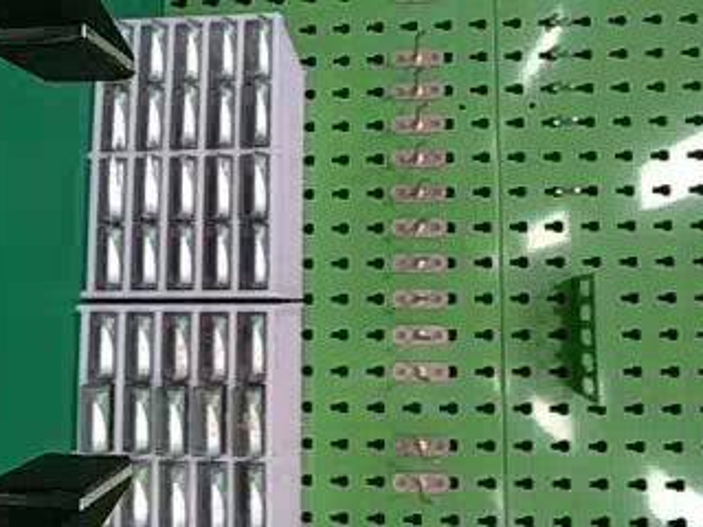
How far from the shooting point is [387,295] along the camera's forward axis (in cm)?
65.9

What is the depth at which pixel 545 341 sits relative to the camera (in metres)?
0.63

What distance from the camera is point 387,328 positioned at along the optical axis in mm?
655

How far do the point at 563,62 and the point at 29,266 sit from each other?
0.71m

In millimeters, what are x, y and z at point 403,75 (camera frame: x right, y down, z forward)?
(75, -271, 685)

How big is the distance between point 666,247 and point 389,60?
0.47m

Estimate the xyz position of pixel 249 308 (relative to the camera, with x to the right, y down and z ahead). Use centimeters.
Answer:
(-10.9, 4.9, 51.8)

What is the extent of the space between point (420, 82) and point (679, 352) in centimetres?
51.6

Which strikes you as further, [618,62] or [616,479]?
[618,62]

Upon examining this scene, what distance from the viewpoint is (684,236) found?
2.052ft

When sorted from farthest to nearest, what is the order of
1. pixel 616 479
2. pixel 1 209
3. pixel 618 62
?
pixel 618 62, pixel 616 479, pixel 1 209

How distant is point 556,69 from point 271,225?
1.531ft

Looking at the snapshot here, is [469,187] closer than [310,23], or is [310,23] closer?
[469,187]

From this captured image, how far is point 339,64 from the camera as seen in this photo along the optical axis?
2.331ft

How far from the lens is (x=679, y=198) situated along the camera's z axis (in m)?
0.63

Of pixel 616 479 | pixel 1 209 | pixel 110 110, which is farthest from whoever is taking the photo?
pixel 616 479

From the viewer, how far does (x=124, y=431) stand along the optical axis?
1.698ft

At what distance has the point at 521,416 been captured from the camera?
627 millimetres

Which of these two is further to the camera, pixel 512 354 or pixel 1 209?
pixel 512 354

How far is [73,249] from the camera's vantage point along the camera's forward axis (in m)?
0.54

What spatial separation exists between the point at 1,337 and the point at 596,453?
69.4cm

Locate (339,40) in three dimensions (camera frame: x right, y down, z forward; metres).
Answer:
(-0.017, -0.328, 0.699)

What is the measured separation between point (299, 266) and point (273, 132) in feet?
0.63
